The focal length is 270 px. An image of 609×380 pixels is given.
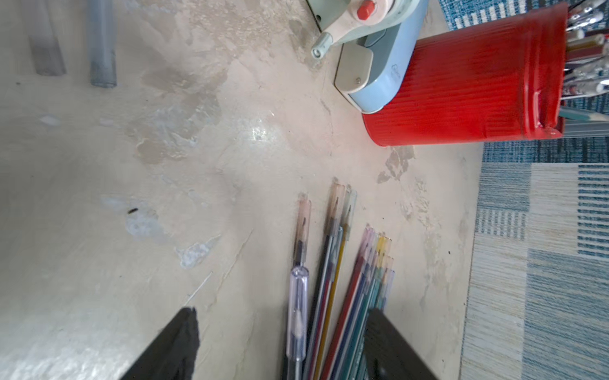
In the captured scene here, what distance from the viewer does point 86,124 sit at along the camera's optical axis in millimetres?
117

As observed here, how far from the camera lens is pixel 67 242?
116mm

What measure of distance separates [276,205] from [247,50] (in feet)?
0.352

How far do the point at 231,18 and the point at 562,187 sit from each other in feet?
2.805

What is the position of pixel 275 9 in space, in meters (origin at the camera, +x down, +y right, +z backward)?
(-0.128, -0.022, -0.197)

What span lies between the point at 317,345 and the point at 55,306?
199 mm

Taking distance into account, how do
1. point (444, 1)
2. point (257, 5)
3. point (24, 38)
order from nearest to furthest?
point (24, 38) → point (257, 5) → point (444, 1)

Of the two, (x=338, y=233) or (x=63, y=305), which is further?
(x=338, y=233)

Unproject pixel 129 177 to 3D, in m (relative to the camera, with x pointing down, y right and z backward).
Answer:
(-0.006, -0.090, -0.133)

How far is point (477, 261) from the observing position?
0.760 meters

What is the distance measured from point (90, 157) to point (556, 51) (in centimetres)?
29.0

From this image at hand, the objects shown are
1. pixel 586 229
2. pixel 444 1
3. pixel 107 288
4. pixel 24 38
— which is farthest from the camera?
pixel 586 229

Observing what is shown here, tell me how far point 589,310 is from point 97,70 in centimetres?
89.4

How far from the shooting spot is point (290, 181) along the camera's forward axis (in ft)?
0.722

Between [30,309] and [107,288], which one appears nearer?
[30,309]

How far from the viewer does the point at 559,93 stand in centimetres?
19.8

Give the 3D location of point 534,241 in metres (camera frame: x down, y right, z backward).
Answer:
(0.110, 0.544, -0.709)

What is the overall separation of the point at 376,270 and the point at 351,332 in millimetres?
71

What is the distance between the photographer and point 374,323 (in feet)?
0.311

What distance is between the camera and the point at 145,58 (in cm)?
13.4

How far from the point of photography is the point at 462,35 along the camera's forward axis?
0.244 metres

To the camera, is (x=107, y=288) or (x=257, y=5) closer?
(x=107, y=288)

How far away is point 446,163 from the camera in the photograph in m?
0.534
